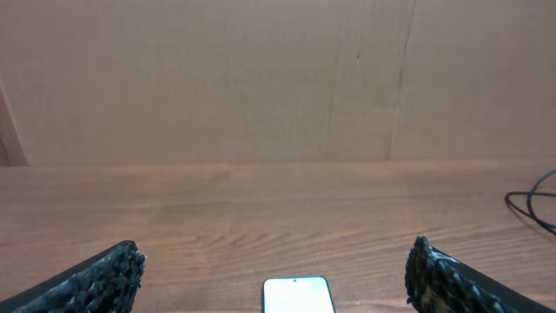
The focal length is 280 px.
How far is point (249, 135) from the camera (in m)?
0.633
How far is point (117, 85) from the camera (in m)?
0.575
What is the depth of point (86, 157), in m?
0.629
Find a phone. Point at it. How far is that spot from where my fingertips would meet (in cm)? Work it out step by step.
Where the fingertips would meet: at (275, 257), depth ≈ 9.5 cm
Phone: at (294, 295), depth ≈ 31.4 cm
Ahead = object depth − fingertip depth = 31.4 − 9.5 = 21.9 cm
Right of the fingertips ≈ 1.8 cm
Down from the fingertips ≈ 12.0 cm
Straight-line distance = √(ahead² + right² + down²) = √(21.9² + 1.8² + 12.0²) = 25.0 cm
